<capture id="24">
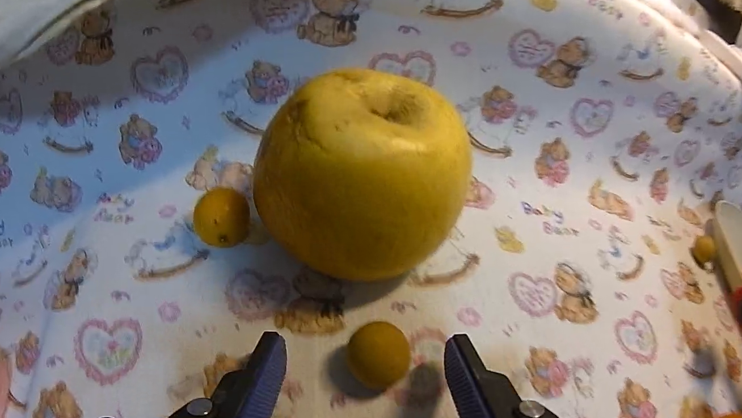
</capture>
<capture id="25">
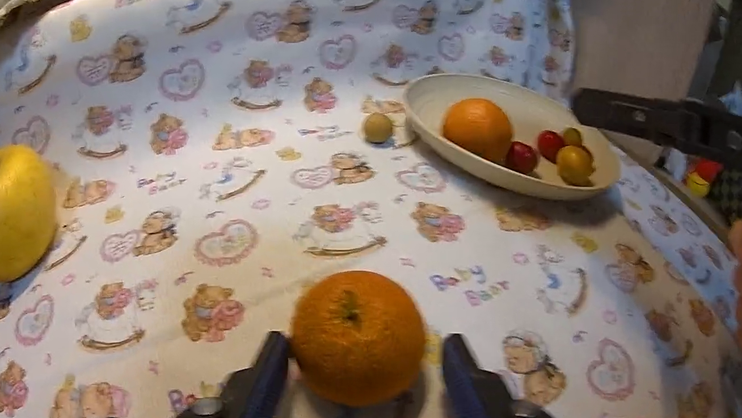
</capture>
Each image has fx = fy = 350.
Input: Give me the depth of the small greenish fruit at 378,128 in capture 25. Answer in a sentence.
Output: The distance from the camera to the small greenish fruit at 378,128 in capture 25 is 24.5 cm.
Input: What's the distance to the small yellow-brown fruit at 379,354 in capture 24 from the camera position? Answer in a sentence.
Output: The estimated depth of the small yellow-brown fruit at 379,354 in capture 24 from the camera is 11.4 cm.
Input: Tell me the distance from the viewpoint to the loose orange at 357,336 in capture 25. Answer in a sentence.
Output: The range from the camera to the loose orange at 357,336 in capture 25 is 10.7 cm.
